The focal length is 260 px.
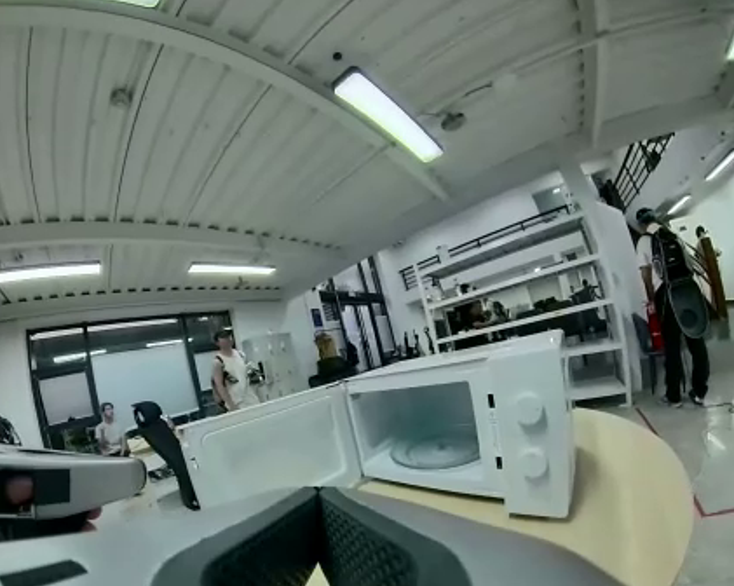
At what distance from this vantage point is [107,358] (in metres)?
2.729

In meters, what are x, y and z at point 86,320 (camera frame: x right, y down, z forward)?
(-4.090, 0.143, 2.608)

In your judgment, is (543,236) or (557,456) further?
(543,236)

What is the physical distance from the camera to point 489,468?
0.349 metres

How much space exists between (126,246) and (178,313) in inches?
72.67

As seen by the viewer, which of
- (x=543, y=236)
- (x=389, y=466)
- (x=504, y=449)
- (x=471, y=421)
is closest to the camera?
(x=504, y=449)

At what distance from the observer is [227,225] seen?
2.863 m

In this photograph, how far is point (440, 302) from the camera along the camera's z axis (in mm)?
3118

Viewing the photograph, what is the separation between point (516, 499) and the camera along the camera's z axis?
287 millimetres

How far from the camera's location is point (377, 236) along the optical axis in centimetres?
425.3

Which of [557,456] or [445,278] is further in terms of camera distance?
[445,278]

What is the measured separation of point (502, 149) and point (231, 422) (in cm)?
368.0

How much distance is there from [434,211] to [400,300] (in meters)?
2.309

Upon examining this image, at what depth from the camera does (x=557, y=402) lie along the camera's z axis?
280mm

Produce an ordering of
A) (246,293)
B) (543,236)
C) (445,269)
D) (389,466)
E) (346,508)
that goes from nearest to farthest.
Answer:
(346,508) → (389,466) → (543,236) → (445,269) → (246,293)

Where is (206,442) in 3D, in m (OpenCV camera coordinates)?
(-0.265, 0.241, 0.339)

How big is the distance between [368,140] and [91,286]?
3932mm

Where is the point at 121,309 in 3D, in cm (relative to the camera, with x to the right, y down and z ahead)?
(-376.8, 5.1, 307.1)

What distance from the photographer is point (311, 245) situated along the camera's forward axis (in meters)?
4.027

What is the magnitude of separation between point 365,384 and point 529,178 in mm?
3597

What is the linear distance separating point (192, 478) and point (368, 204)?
3494 mm

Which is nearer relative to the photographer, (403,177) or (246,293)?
(403,177)

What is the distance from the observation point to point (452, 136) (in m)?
2.606
